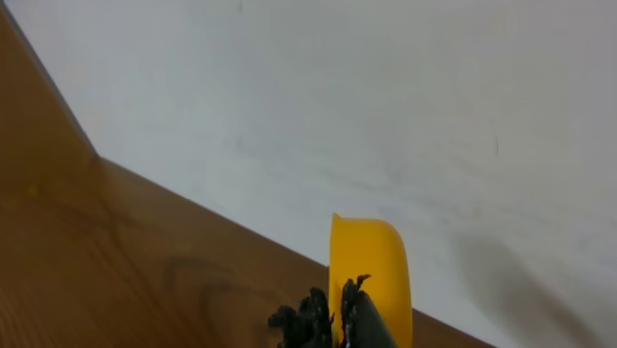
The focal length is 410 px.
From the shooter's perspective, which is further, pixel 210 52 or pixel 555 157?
pixel 210 52

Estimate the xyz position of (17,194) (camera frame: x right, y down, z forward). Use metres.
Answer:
(-0.597, 0.042, 0.857)

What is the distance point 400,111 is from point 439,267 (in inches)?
5.63

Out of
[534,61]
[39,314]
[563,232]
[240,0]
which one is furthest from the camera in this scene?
[39,314]

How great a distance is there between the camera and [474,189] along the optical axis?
26.5cm

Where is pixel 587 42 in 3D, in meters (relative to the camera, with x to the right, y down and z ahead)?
(0.124, -0.059, 0.178)

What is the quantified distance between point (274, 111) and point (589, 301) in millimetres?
278

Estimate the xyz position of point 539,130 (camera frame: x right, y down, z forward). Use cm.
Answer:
(12.3, -2.3, 21.4)

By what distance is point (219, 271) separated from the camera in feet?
1.696

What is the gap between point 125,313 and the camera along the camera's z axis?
0.497 meters

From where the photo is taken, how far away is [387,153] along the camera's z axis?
304 millimetres

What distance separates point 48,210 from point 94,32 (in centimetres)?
38.9

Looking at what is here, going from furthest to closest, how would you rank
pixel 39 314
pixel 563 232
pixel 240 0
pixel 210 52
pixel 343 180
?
1. pixel 39 314
2. pixel 210 52
3. pixel 343 180
4. pixel 240 0
5. pixel 563 232

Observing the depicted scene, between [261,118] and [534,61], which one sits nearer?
[534,61]

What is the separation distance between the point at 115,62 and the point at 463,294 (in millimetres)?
525

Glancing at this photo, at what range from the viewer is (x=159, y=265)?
0.557m

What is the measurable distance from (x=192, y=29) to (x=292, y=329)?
1.214ft

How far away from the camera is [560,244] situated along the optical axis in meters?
0.243

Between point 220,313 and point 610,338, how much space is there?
360mm

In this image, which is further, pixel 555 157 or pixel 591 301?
pixel 591 301

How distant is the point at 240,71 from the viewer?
1.234 ft

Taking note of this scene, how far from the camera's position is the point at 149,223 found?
0.654 meters

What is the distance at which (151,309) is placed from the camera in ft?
1.614
